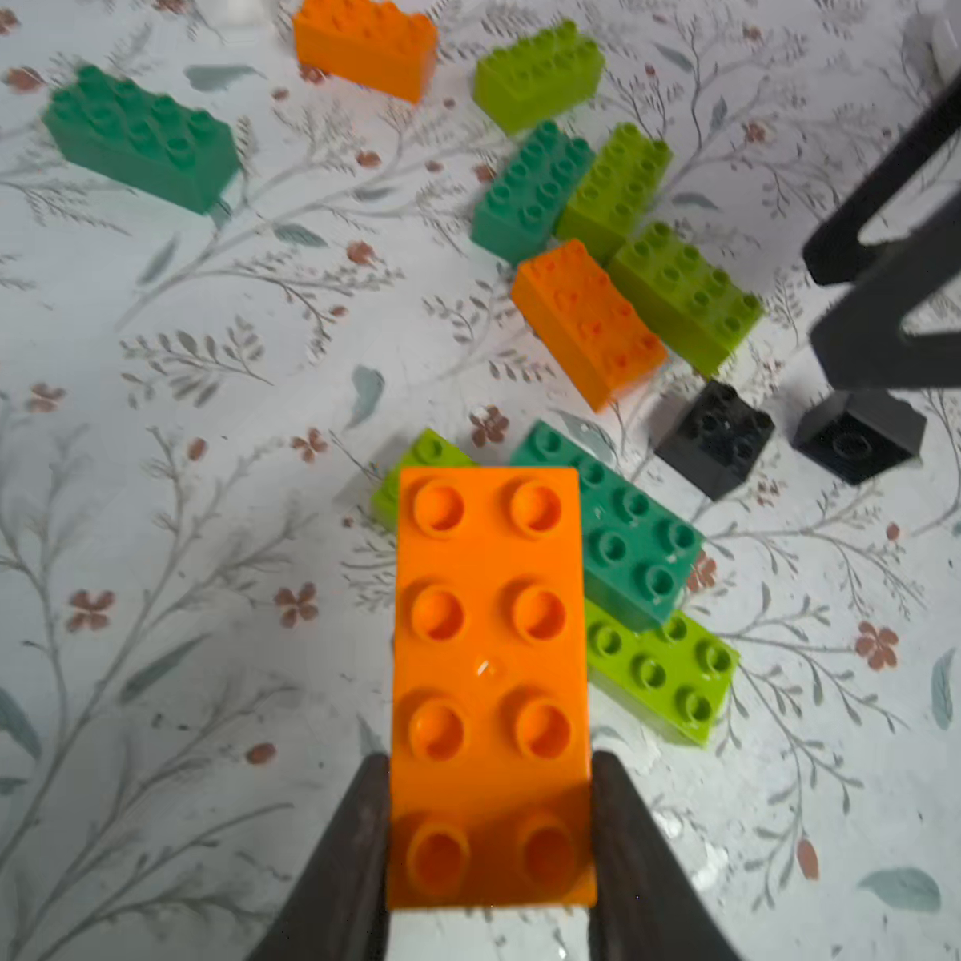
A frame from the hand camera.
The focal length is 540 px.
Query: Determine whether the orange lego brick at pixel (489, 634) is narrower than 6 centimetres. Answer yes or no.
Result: yes
